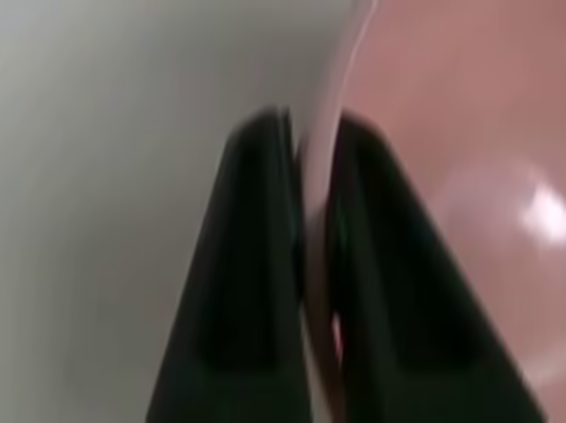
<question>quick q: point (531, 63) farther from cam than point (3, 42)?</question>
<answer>nope</answer>
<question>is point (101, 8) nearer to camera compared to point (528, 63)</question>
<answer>nope</answer>
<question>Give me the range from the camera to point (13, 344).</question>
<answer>180 mm</answer>
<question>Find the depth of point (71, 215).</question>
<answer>188 mm</answer>
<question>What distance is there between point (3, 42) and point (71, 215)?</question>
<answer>47 mm</answer>
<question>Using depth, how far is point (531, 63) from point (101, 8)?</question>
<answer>105 mm</answer>
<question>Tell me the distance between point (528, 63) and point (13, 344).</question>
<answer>129 mm</answer>
